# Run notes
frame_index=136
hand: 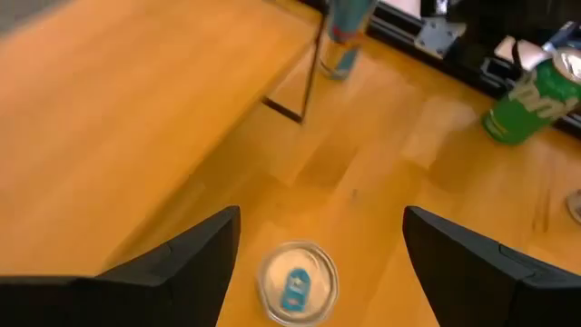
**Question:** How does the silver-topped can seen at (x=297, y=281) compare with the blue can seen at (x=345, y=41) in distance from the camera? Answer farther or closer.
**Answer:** closer

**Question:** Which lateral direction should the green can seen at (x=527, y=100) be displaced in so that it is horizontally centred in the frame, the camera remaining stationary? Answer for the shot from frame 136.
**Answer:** left

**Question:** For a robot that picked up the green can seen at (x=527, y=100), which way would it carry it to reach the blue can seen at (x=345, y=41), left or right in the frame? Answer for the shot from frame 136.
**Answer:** left

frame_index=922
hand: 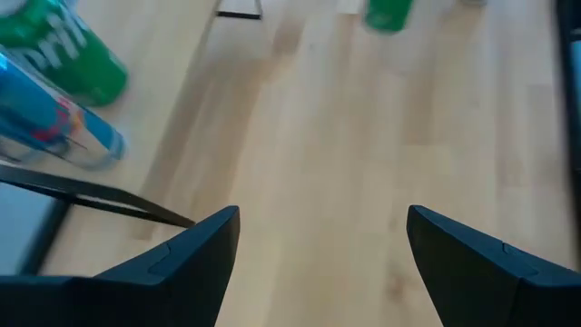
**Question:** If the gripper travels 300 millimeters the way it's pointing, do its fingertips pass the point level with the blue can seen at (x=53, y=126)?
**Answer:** yep

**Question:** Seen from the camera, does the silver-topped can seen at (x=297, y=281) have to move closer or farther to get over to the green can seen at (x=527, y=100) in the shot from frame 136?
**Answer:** farther

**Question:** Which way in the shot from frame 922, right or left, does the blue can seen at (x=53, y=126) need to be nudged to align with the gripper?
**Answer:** right

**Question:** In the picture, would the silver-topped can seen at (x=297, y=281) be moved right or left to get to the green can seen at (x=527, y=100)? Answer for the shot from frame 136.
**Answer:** right

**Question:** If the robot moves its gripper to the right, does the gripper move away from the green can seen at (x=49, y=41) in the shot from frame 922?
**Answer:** yep

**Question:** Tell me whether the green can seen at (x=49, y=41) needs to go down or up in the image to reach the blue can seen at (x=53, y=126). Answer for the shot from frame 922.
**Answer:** down

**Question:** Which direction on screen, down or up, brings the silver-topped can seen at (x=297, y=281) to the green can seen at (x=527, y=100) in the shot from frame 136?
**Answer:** up

